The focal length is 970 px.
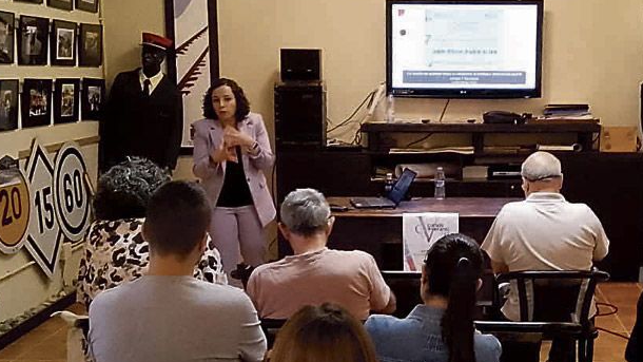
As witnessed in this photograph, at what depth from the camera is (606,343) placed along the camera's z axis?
5352 millimetres

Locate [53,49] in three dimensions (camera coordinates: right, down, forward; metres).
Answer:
(-1.66, -0.82, 6.37)

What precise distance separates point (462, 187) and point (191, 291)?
4.15 meters

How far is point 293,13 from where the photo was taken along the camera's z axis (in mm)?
7221

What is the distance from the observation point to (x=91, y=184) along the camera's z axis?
22.7 ft

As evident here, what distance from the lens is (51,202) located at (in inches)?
247

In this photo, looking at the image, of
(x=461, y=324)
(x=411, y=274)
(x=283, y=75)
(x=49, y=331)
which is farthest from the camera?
(x=283, y=75)

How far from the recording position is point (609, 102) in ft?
23.0

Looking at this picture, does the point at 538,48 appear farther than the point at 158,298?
Yes

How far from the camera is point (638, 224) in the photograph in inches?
262

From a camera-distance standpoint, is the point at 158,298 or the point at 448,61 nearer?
the point at 158,298

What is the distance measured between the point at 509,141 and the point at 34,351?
3524 millimetres

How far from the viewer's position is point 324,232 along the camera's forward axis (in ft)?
11.5

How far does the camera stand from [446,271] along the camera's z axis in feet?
9.04

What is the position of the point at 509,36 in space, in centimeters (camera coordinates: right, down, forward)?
(135, -104, 696)

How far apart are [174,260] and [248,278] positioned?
828 mm

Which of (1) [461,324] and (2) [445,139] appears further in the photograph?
(2) [445,139]

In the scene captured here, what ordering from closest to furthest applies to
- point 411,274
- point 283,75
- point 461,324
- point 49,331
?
1. point 461,324
2. point 411,274
3. point 49,331
4. point 283,75

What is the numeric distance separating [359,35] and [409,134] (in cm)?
80

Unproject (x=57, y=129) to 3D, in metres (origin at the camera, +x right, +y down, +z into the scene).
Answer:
(-1.65, -0.32, 6.42)

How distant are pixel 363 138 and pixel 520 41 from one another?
4.39ft

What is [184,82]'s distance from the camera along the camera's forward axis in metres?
7.35

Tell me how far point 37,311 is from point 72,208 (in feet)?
2.70
